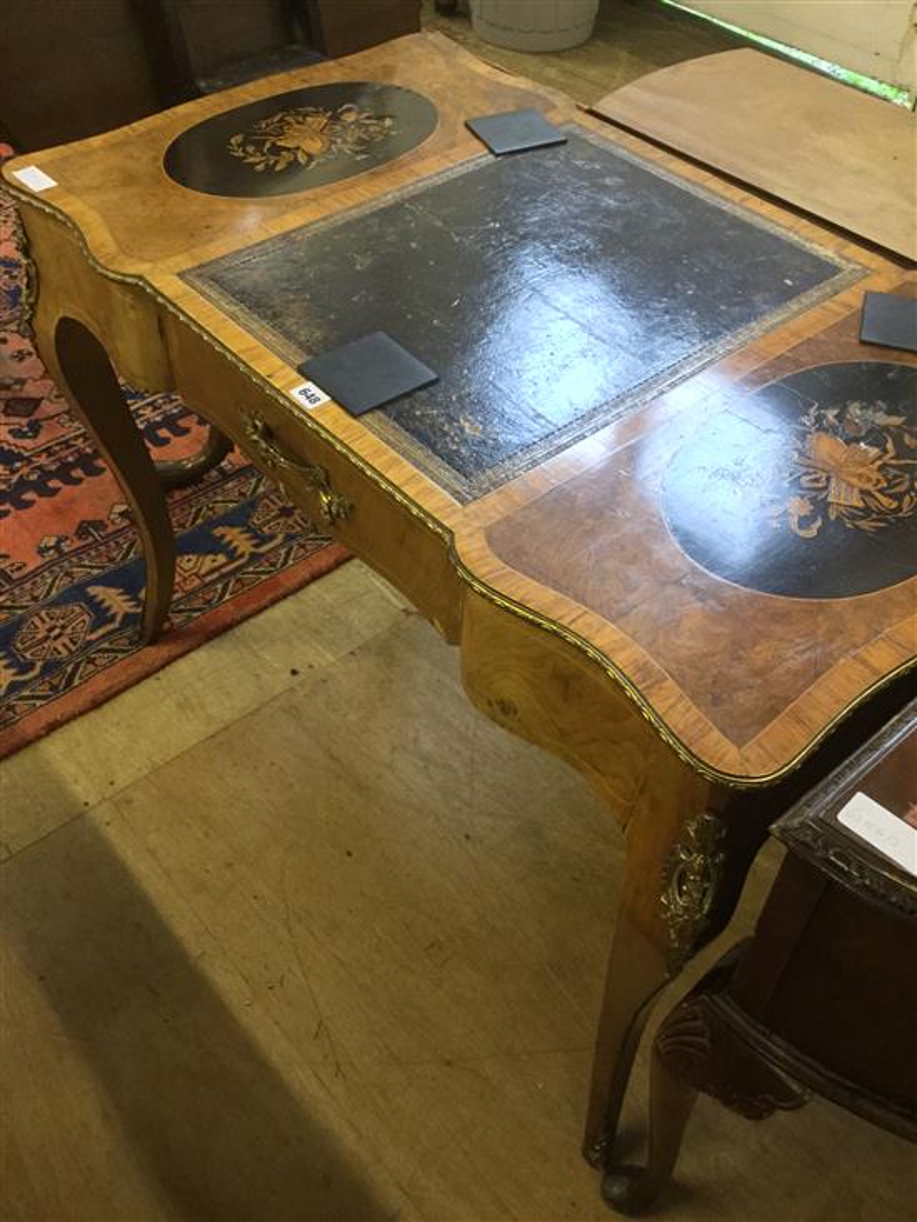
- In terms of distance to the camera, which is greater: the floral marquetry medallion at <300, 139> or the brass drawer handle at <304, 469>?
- the floral marquetry medallion
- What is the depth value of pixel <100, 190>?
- I'd say 2.35 meters.
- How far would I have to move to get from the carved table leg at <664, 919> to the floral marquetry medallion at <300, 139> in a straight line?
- The distance is about 1.30 meters.
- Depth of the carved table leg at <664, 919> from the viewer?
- Somewhere near 1.84 meters.
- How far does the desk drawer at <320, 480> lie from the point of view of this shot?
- The depth is 2.09 meters.
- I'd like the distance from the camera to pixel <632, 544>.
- Looks like 1.87 meters.
